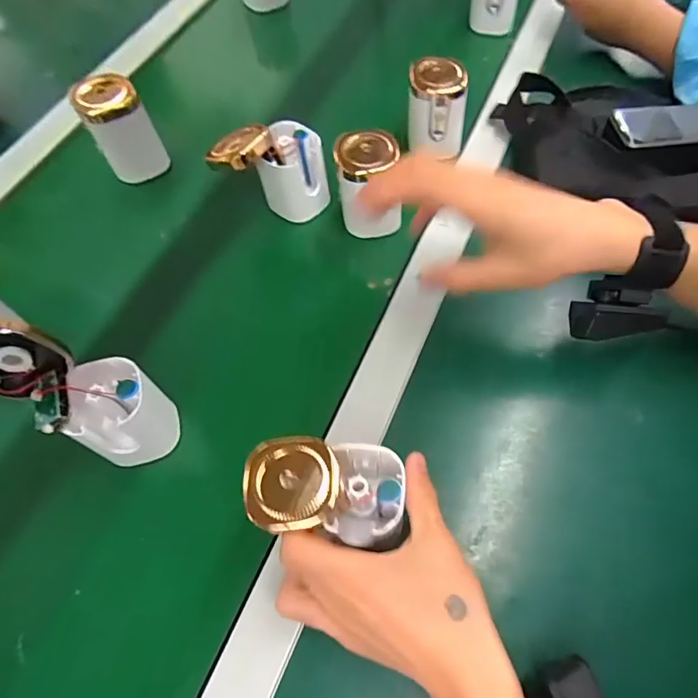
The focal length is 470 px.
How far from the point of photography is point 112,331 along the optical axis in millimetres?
516

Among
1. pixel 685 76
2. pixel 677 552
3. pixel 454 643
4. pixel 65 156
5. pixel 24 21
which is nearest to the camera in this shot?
pixel 454 643

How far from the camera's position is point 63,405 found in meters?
0.33

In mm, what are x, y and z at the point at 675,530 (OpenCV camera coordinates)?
(237, 131, 297)

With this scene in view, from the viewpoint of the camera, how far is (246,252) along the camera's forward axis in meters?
0.51

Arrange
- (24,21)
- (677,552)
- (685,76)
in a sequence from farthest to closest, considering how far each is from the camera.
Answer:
1. (24,21)
2. (685,76)
3. (677,552)

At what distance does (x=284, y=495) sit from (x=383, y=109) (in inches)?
23.13

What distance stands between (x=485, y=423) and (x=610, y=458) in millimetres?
98

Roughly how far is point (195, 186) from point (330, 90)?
9.15 inches

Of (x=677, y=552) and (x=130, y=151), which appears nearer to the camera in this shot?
(x=677, y=552)

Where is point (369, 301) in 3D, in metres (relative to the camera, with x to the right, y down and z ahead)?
(0.028, -0.047, 0.535)

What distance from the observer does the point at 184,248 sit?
0.51m

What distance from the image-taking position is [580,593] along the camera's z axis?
0.924ft

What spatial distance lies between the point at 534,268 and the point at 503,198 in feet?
0.16

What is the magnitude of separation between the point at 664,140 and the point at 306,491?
45.8cm

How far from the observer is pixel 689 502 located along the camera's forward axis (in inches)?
11.96

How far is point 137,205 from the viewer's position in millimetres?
631

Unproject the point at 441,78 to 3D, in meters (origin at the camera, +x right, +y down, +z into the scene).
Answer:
(0.093, -0.248, 0.476)

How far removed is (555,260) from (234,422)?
37.6 cm

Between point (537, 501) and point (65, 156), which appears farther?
point (65, 156)

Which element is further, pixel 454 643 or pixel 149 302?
pixel 149 302

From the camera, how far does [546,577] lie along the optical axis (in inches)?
11.35

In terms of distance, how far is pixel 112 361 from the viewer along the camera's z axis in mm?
352
